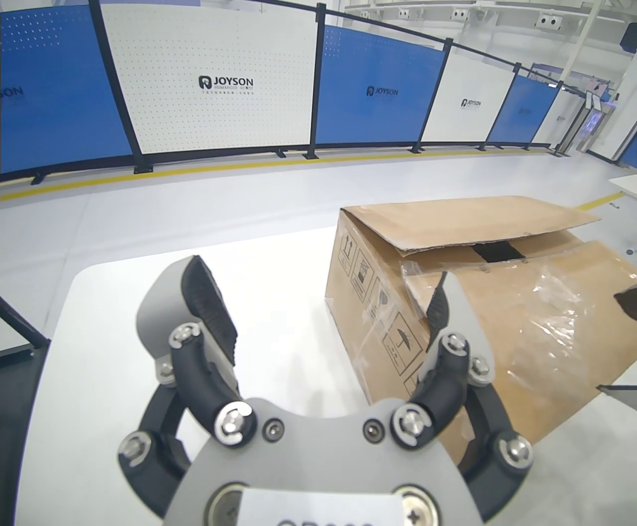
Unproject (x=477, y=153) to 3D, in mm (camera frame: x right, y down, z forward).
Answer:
(2205, -1588, 3324)

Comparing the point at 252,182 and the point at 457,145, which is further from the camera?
the point at 457,145

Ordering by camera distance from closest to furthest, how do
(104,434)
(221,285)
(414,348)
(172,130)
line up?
(414,348)
(104,434)
(221,285)
(172,130)

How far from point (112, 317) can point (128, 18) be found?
2041 mm

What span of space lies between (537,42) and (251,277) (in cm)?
636.8

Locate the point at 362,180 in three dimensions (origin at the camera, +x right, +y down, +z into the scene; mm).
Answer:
(346, -759, 2169)

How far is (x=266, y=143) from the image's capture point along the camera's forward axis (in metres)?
2.183

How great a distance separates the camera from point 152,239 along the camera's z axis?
129.0 centimetres

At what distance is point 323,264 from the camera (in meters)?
0.434

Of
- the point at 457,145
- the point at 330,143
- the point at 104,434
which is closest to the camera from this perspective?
the point at 104,434

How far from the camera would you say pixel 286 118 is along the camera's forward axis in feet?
6.925

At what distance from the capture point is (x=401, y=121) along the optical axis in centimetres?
264.1

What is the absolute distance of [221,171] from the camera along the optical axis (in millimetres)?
1971

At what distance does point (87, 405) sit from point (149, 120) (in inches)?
84.82

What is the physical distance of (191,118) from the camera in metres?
1.794

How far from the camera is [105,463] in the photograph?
0.201 metres

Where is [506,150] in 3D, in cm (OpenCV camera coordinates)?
(290.0, -181.1, 363.4)

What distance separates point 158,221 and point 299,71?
163.0cm

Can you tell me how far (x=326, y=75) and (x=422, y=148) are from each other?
5.506 feet

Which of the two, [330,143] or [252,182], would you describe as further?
[330,143]

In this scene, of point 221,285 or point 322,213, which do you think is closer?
point 221,285

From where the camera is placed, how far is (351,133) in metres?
2.496

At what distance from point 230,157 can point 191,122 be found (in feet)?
1.379
